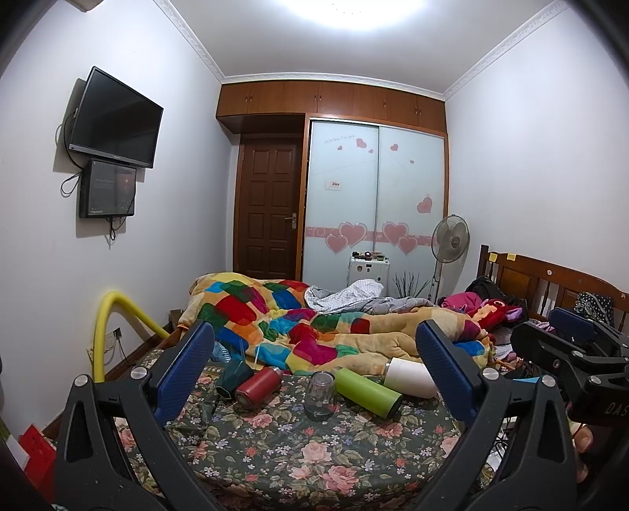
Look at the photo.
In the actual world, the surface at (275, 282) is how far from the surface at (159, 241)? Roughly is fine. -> Approximately 1.0 m.
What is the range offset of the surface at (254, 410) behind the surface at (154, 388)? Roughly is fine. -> Close to 0.4 m.
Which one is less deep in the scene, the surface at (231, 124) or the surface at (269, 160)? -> It looks like the surface at (231, 124) is nearer.
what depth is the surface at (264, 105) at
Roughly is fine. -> Close to 2.2 m.
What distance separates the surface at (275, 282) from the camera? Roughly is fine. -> I'd estimate 1.5 m.
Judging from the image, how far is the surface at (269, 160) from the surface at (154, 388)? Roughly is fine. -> I get 3.2 m.
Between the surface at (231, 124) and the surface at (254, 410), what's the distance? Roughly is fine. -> Roughly 3.0 m.
